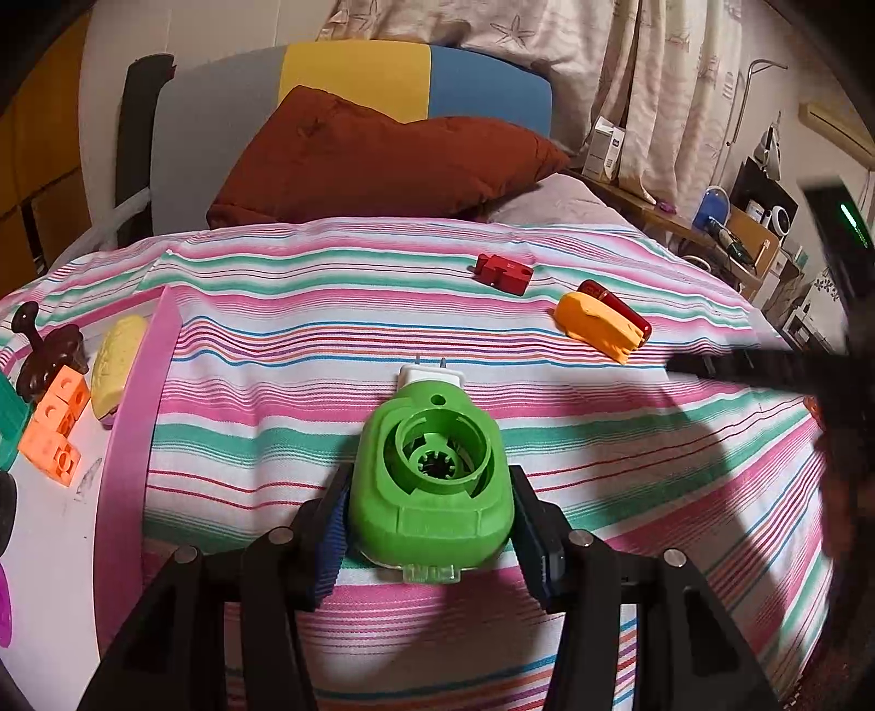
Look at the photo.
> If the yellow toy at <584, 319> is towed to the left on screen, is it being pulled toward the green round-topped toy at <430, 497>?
yes
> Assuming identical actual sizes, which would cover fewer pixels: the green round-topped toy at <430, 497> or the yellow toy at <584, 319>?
the yellow toy
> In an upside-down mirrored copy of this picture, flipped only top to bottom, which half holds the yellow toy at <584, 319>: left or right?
right
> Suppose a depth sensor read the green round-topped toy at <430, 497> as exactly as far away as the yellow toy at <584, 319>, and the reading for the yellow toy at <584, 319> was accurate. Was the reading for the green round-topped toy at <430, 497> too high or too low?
too high
